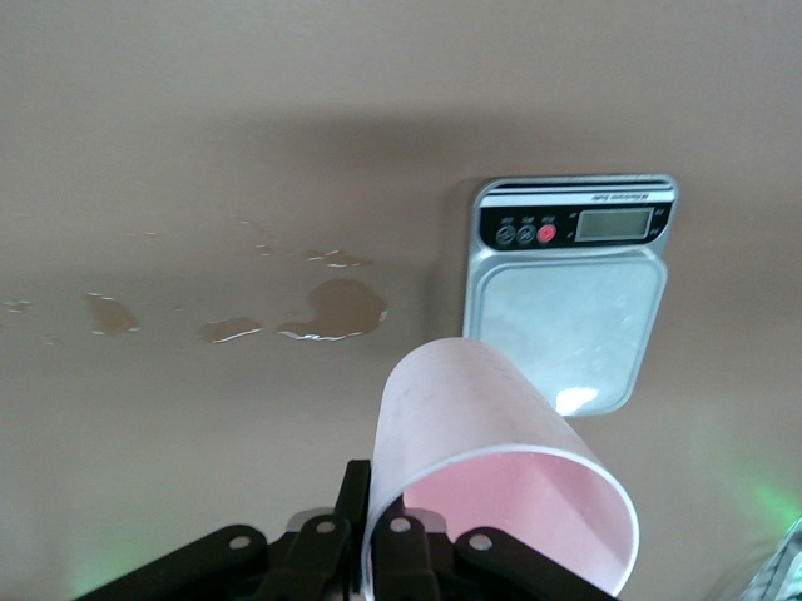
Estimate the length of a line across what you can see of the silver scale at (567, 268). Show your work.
Actual size ≈ 14.7 cm
Edge pixels: (468, 282), (660, 299)
Size in the image = √((660 − 468)² + (299 − 282)²) = 193 px
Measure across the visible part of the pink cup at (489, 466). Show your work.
Actual size ≈ 6.3 cm
Edge pixels: (373, 469), (601, 465)
Size in the image = √((601 − 373)² + (469 − 465)²) = 228 px
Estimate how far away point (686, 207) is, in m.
0.361
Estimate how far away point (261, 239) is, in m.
0.327
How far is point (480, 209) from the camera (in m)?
0.318
